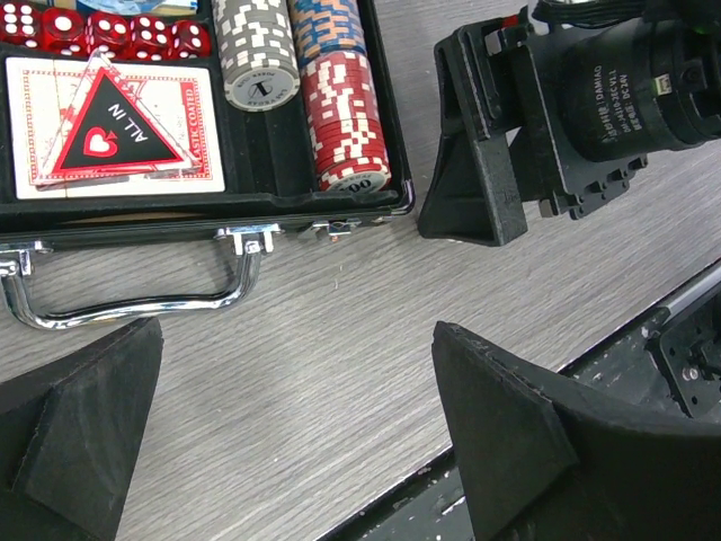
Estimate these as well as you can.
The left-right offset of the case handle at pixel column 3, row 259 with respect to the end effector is 11.6 cm left.
